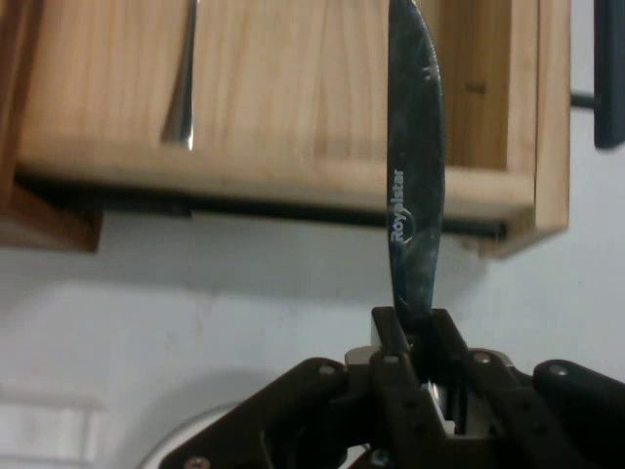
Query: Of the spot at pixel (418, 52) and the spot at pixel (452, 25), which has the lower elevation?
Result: The spot at pixel (452, 25)
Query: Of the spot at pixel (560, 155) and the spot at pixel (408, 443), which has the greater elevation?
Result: The spot at pixel (408, 443)
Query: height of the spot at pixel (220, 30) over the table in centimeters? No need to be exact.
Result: 0 cm
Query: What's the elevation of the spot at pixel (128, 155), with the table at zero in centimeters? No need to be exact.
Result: 12 cm
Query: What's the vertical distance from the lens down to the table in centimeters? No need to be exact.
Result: 39 cm
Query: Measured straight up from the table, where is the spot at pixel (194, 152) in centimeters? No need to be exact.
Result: 12 cm
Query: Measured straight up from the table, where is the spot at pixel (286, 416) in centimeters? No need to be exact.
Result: 27 cm
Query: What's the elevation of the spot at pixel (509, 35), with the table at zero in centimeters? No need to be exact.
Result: 10 cm
